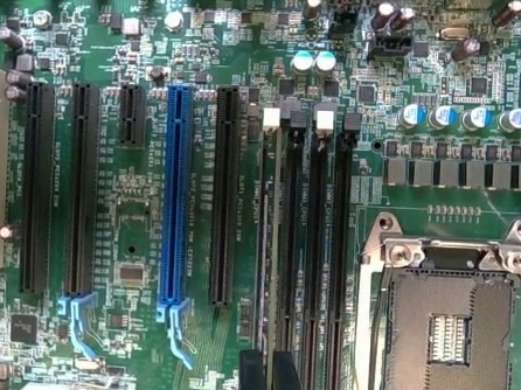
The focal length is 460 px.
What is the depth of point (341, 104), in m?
0.195
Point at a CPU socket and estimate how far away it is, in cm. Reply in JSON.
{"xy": [453, 326], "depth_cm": 19.0}
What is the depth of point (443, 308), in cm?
19.0
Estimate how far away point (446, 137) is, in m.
0.191
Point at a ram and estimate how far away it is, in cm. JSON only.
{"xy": [266, 255], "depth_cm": 19.6}
